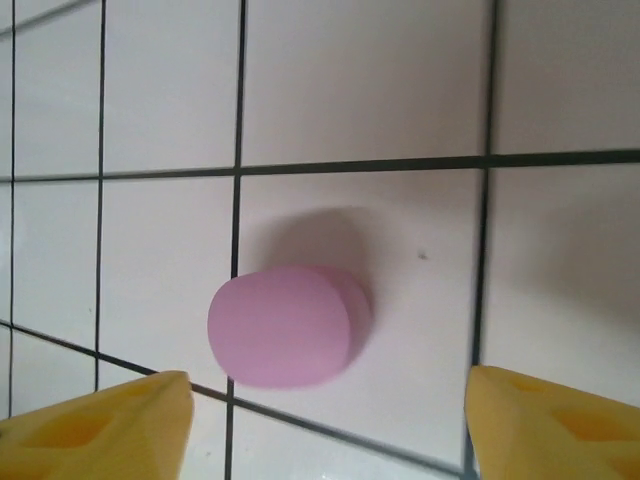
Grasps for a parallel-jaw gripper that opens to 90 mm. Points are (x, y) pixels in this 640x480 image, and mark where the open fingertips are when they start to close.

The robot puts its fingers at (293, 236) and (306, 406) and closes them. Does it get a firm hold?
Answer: Yes

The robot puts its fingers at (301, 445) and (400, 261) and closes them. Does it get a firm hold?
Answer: No

